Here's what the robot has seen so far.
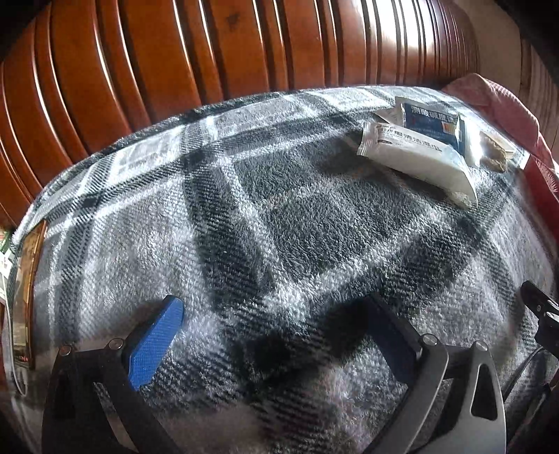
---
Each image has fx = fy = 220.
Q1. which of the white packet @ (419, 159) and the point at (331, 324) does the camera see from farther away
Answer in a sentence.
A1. Of the white packet @ (419, 159) and the point at (331, 324), the more distant from the viewpoint is the white packet @ (419, 159).

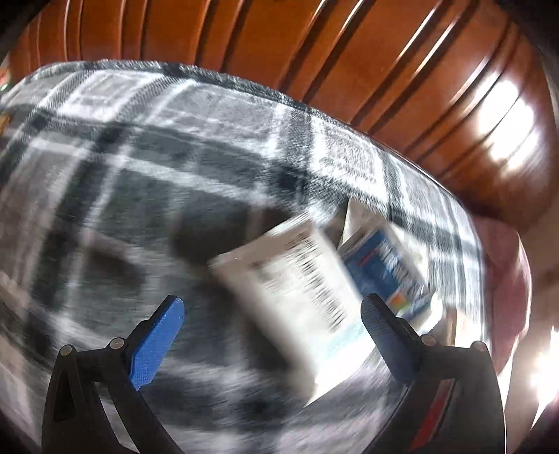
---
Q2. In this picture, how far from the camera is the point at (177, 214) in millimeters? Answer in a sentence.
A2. In this image, the depth of the point at (177, 214) is roughly 177 millimetres.

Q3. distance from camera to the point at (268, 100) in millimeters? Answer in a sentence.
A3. Measured from the camera, the point at (268, 100) is 266 millimetres away.

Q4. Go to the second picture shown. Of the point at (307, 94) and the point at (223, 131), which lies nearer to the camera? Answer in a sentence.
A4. Between the point at (307, 94) and the point at (223, 131), the one that comes first in depth is the point at (223, 131).

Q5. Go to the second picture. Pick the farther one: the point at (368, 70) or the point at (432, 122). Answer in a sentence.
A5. Looking at the point at (368, 70) and the point at (432, 122), the one further back is the point at (432, 122).

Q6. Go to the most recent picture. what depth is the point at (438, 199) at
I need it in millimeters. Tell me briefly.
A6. The point at (438, 199) is at a depth of 353 millimetres.

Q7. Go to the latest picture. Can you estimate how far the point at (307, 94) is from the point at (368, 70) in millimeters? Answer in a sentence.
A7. Going straight from the point at (368, 70) to the point at (307, 94) covers 123 millimetres.

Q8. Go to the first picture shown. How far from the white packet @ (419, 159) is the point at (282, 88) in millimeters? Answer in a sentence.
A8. The vector from the point at (282, 88) to the white packet @ (419, 159) has a length of 357 millimetres.

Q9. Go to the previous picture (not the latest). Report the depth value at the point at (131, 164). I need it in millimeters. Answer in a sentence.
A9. From the lens, the point at (131, 164) is about 277 millimetres away.

